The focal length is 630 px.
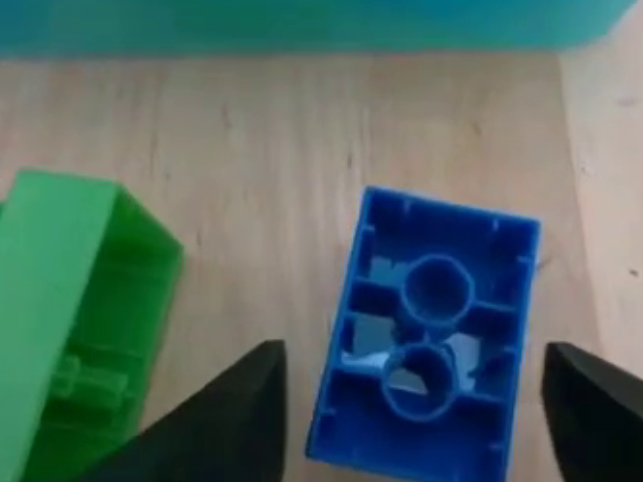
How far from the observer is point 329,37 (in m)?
0.140

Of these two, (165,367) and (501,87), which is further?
(501,87)

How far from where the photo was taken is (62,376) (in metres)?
0.098

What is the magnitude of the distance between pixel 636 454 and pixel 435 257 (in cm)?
4.2

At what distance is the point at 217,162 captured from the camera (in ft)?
0.461

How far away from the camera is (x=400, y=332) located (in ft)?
0.346

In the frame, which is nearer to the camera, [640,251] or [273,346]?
[273,346]

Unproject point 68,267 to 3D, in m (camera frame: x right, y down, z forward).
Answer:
(-0.039, 0.004, 0.100)

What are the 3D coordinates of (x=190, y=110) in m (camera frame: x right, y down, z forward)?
(-0.029, -0.029, 0.146)

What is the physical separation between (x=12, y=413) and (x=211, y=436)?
3.8 centimetres

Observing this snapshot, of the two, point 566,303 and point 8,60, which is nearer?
point 566,303

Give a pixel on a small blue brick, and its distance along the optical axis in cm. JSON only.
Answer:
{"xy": [429, 340], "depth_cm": 10.1}

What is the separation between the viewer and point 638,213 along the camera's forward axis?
132mm

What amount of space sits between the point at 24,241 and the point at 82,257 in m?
0.010

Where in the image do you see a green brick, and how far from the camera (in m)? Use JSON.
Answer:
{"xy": [31, 336], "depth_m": 0.096}

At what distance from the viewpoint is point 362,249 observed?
106 mm

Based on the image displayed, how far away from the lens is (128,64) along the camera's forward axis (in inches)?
5.92

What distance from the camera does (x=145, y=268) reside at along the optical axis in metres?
0.127
